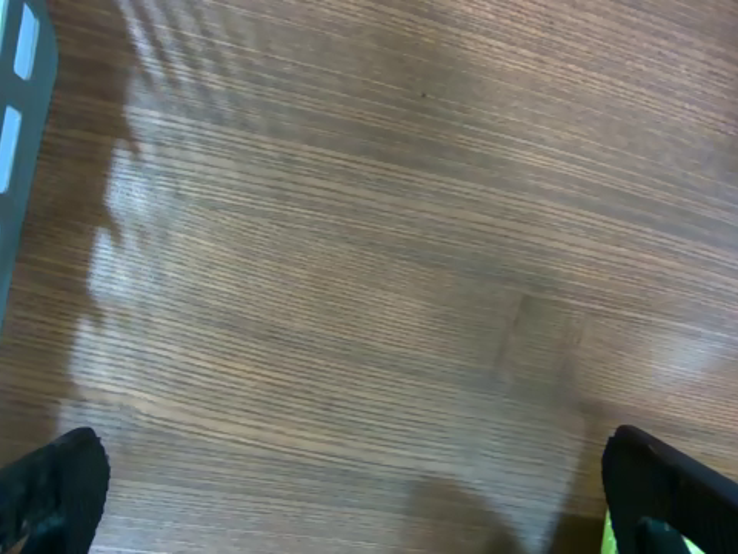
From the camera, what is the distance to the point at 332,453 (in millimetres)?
234

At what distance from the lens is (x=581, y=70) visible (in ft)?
0.794

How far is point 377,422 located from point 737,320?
0.660ft

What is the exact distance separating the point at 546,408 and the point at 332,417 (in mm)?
108

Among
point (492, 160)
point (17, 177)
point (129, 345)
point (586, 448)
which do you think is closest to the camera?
point (17, 177)

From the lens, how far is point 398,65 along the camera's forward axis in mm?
226

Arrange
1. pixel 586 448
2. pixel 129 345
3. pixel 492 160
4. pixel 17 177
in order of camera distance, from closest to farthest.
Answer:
pixel 17 177 → pixel 129 345 → pixel 492 160 → pixel 586 448

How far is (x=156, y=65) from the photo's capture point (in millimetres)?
208

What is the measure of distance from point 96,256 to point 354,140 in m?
0.122

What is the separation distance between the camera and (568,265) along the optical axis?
0.815 feet

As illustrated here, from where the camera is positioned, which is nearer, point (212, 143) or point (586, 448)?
point (212, 143)

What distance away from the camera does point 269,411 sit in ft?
0.744

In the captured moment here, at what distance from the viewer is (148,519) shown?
0.220m

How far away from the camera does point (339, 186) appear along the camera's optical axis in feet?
0.739

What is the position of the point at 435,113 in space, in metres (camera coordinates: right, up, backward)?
(0.031, 0.075, -0.231)

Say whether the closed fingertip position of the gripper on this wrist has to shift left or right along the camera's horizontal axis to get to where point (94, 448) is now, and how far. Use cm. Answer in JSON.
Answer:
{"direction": "left", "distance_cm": 4.8}

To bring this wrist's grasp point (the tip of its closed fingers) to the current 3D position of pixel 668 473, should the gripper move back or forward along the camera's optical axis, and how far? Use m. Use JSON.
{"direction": "back", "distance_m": 0.019}

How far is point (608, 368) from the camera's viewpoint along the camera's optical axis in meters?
0.257

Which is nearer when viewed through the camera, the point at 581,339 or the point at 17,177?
the point at 17,177

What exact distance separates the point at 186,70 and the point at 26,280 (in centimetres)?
11.1

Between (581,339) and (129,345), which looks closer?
(129,345)

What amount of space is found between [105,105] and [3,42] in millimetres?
52

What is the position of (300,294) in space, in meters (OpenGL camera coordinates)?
(-0.031, -0.008, -0.226)

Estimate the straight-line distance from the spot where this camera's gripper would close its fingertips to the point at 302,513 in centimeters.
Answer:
16.1

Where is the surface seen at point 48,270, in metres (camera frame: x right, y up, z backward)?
(-0.135, 0.003, -0.206)

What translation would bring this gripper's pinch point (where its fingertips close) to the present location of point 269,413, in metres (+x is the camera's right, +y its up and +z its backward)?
(-0.042, -0.028, -0.132)

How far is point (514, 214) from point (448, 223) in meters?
0.033
